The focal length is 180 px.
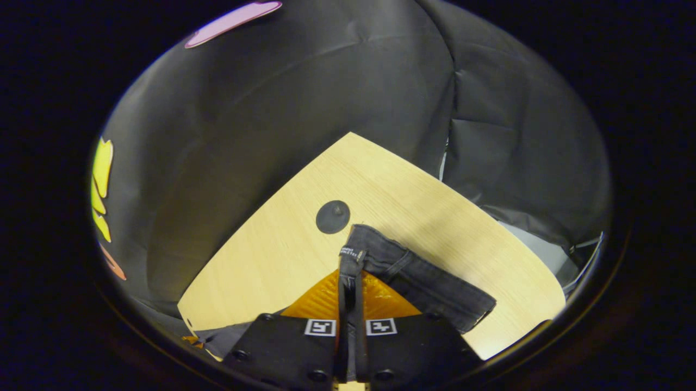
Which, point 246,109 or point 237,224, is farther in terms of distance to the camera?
point 237,224

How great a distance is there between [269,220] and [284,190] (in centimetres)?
7.5

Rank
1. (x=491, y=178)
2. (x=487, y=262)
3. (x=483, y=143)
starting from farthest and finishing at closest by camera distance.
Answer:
1. (x=491, y=178)
2. (x=483, y=143)
3. (x=487, y=262)

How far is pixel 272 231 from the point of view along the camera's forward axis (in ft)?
0.972

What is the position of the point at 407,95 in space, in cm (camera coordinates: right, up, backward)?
(13.7, 27.8, -32.4)

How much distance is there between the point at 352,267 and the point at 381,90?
1.239ft

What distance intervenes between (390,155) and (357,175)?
69mm

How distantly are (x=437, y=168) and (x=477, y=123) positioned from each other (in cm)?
31.6

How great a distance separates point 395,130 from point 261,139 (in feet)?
1.004

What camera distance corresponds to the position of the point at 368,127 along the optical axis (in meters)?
0.366

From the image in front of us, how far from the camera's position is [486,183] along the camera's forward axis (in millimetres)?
618

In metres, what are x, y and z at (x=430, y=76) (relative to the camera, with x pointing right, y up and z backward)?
(0.202, 0.349, -0.293)

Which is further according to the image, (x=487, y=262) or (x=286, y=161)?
(x=286, y=161)

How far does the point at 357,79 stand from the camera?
0.270 meters

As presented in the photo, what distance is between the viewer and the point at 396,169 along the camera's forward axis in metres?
0.260

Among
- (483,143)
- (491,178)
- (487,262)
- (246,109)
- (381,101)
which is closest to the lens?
(487,262)

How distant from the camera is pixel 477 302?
4.45 inches

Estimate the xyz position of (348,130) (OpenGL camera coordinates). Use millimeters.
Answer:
(-1, 174, -357)

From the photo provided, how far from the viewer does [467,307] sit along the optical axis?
0.115 meters

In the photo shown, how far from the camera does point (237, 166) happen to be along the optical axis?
0.873 ft

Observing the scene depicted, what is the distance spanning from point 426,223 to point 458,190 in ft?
2.393

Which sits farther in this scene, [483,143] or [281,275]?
[483,143]

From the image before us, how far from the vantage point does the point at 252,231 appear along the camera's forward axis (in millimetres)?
320
